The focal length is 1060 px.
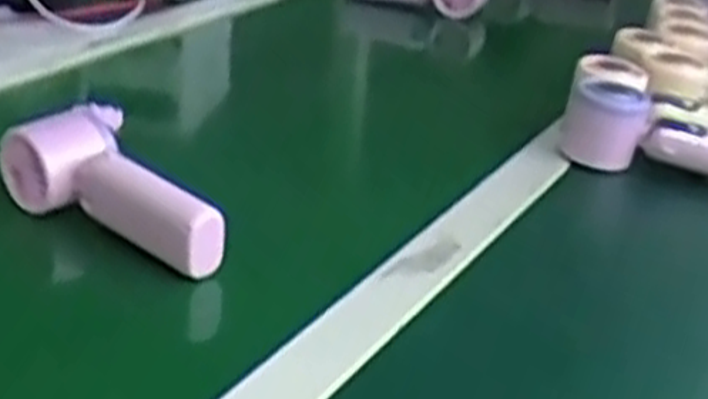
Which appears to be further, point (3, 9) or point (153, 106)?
point (153, 106)

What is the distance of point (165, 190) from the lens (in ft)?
2.00

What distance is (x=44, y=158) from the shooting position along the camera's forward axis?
0.65 m

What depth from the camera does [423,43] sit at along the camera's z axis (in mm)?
1314

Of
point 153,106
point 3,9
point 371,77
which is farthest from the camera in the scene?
point 371,77

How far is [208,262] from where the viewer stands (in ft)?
1.97

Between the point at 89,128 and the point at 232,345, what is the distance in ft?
4.40

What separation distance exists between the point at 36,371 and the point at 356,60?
0.82 m

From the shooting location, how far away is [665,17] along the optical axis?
1041 millimetres

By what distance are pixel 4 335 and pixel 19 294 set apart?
0.115ft

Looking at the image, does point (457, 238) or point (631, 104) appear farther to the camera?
point (631, 104)

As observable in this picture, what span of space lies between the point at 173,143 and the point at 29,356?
0.56 m

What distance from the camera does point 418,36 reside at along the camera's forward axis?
132.9 centimetres

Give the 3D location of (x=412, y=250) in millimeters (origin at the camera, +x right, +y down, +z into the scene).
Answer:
(36, 31, 649)

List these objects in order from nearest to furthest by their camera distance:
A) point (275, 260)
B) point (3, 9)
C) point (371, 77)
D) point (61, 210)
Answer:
point (61, 210) < point (3, 9) < point (371, 77) < point (275, 260)

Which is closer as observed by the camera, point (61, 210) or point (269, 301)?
point (61, 210)

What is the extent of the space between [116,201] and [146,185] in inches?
1.07

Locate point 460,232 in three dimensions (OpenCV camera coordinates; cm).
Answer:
(6.8, 2.1, 67.2)

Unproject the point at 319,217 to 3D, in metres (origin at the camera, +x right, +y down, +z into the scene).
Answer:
(-0.056, 0.029, 1.744)

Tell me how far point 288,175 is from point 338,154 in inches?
4.05

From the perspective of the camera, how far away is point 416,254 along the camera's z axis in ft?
2.12

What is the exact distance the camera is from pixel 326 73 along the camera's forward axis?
1.51m

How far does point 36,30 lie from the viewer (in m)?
1.03
